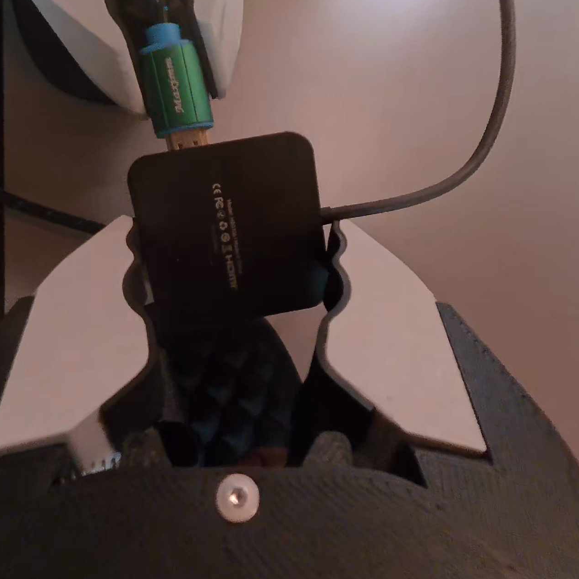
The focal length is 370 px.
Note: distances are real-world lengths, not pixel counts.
Can you estimate how far the point at (276,415) is from the point at (78,151)?
=> They're about 6.6 inches apart.
Along the viewing direction, how far away is the point at (150,352)?
=> 2.9 inches or so.
Straight-line distance, the point at (150,352) to the point at (257,117)?
=> Approximately 7.5 inches.
Let me know the depth of the point at (276,415).
=> Approximately 7.1 inches.
please estimate depth for the point at (383,47)
=> Close to 10.6 inches.
Estimate the real-world distance between the point at (88,107) and the point at (383,47).
=> Estimated: 8.6 inches.
